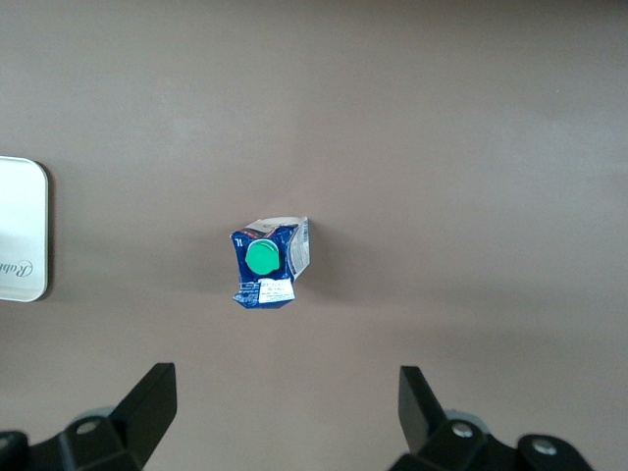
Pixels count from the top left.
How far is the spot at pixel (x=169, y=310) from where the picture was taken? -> 23.2 inches
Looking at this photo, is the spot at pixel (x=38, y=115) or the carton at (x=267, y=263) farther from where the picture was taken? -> The spot at pixel (x=38, y=115)
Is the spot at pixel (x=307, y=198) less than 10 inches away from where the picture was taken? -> No
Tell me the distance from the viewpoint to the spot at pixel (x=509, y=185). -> 21.2 inches
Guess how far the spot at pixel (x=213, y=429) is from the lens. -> 24.1 inches
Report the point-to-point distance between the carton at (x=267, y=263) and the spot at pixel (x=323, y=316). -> 9.4 inches
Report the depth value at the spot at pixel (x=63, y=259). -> 23.1 inches
